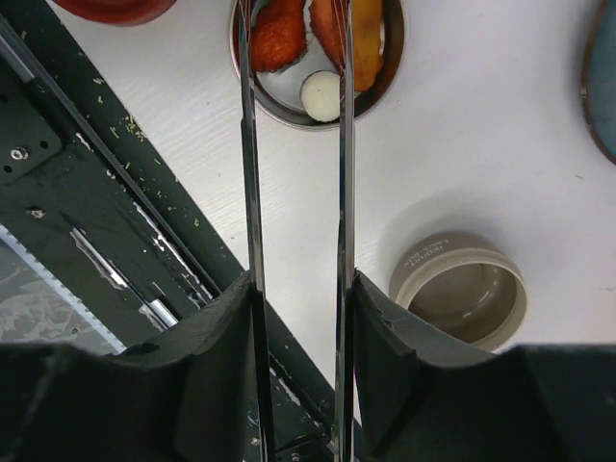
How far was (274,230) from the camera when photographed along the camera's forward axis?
343 mm

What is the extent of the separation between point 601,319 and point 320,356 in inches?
11.93

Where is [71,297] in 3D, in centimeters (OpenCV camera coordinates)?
(-23.0, 6.4, 36.3)

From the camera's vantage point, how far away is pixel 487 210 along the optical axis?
0.339 metres

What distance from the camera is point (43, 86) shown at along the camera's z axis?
0.286 m

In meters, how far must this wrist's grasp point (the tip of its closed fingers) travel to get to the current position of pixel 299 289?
0.226

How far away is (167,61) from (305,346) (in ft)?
0.976

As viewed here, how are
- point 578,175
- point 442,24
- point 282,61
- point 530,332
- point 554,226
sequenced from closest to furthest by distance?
point 282,61
point 442,24
point 578,175
point 554,226
point 530,332

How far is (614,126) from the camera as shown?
0.290m

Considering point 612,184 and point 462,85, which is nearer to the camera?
point 462,85

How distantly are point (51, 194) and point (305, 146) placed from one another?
220mm

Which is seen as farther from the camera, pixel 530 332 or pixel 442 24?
pixel 530 332

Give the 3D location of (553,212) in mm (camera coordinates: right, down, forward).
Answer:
(225, -18, 341)

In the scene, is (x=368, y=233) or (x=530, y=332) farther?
(x=530, y=332)

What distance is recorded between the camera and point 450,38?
0.908 feet

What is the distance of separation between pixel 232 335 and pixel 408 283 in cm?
25.3

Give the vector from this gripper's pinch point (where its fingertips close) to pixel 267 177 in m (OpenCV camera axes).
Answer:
(-0.033, -0.063, 0.171)

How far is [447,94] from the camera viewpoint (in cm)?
29.5

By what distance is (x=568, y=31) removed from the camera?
0.276m

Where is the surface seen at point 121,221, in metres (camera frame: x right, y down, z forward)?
(-0.166, -0.009, 0.333)

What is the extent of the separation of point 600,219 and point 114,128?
44.3 cm

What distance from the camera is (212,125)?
30.1cm

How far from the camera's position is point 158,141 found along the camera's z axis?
1.000 feet

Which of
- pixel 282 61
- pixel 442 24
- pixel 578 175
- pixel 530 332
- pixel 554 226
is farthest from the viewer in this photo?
pixel 530 332

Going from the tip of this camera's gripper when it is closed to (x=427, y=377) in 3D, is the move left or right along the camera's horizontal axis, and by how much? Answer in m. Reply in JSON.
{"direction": "right", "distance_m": 0.018}

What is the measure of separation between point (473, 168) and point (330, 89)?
155mm

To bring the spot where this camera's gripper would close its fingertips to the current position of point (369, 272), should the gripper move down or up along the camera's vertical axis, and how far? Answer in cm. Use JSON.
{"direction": "down", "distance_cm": 2.3}
